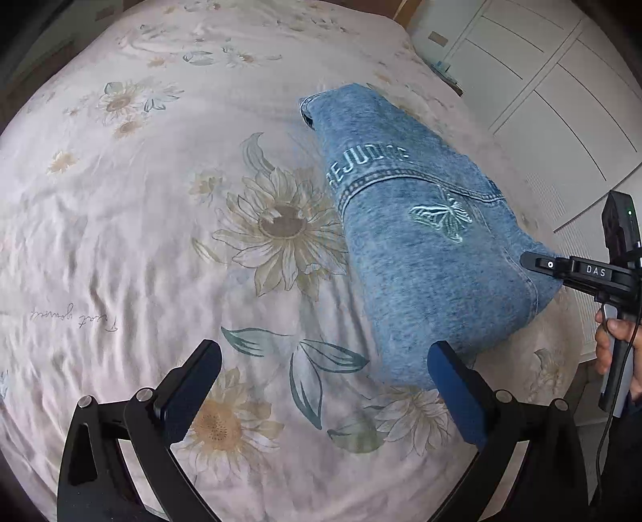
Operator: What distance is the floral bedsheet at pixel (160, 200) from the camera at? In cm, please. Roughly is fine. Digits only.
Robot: 21
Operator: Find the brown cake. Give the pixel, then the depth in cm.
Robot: No brown cake in this image
